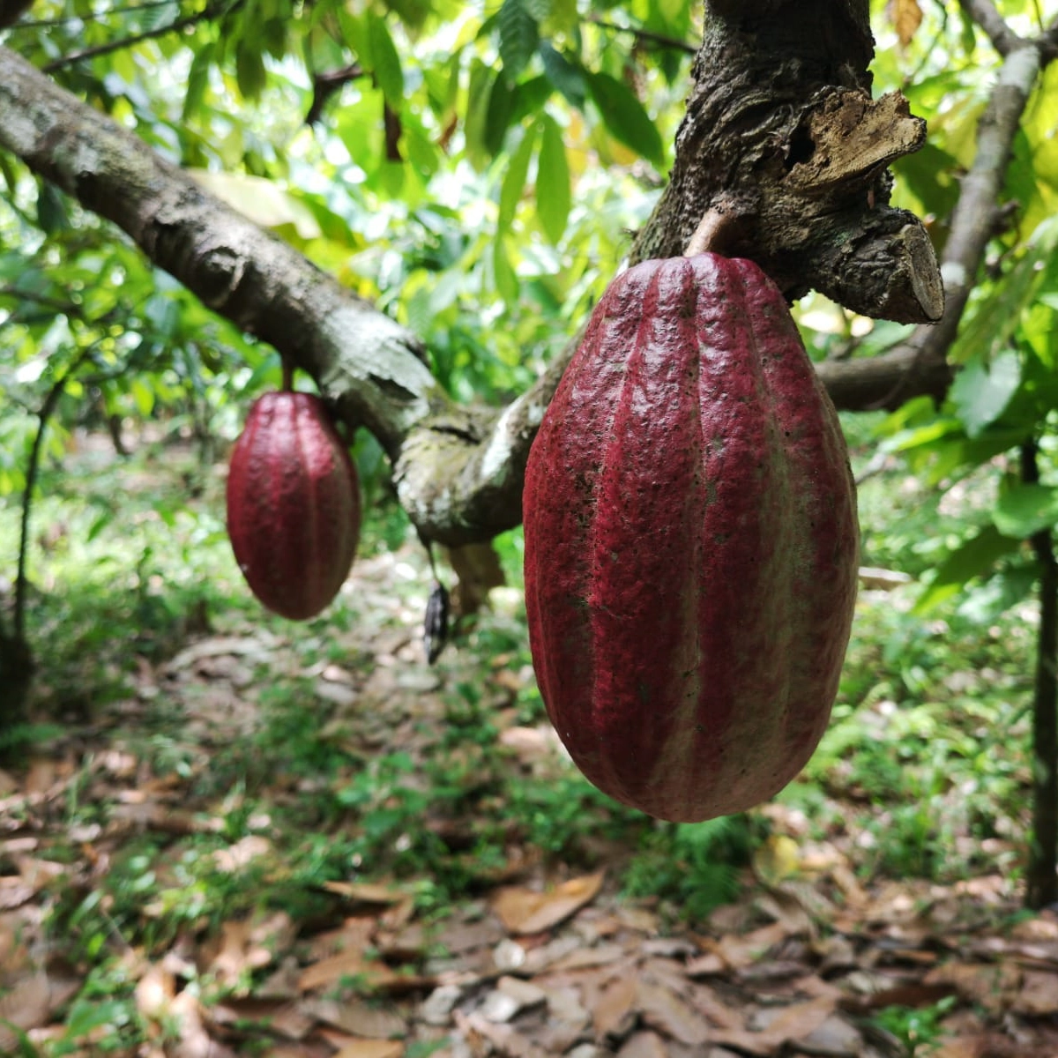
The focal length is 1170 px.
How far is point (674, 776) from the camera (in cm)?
64.7
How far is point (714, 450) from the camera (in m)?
0.617
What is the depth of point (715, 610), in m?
0.617
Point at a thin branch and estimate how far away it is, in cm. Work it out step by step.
Position in the image: (32, 483)
Edge pixels: (15, 638), (85, 348)
Size in pixels = sqrt((85 - 15)**2 + (638 - 348)**2) = 298 px
Actual size ~ 44.4 cm
Distance from the camera = focal length * actual size / size in pixels = 1170 * 44.4 / 298 = 174.3 cm
